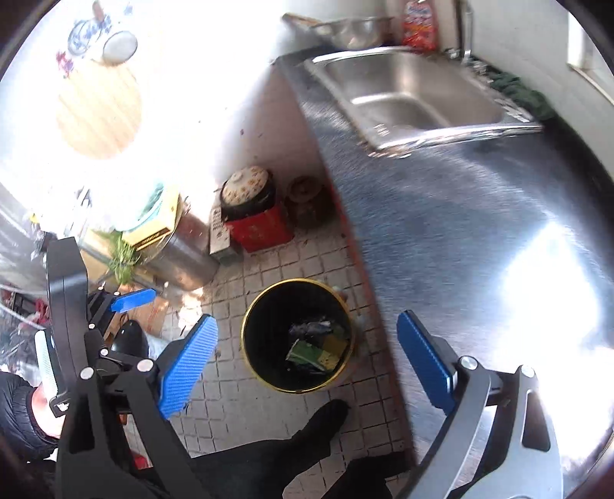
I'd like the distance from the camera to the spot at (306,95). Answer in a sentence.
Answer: The picture puts the spot at (306,95) at a depth of 38.9 cm.
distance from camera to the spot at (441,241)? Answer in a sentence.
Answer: The distance between the camera and the spot at (441,241) comes out to 20.0 cm.
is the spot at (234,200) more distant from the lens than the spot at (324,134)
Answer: yes
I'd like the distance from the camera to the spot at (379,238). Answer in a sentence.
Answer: In camera coordinates, the spot at (379,238) has a depth of 21.7 cm.
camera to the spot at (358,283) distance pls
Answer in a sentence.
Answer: The spot at (358,283) lies at roughly 97.1 cm from the camera.
